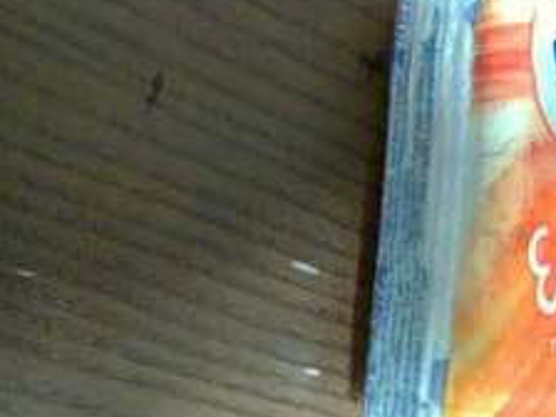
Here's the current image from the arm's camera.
Of the point at (376, 160) and the point at (60, 83), which lies nearer to the camera? the point at (60, 83)
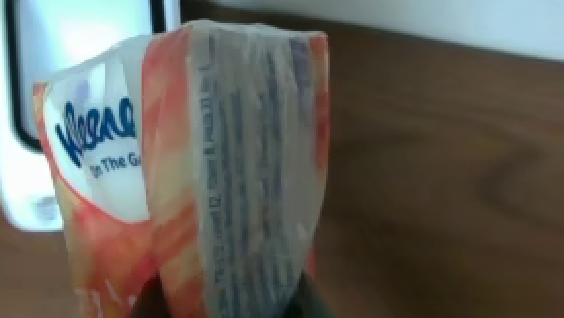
Of the point at (79, 215) and the point at (383, 61), which lies nearer to the camera? the point at (79, 215)
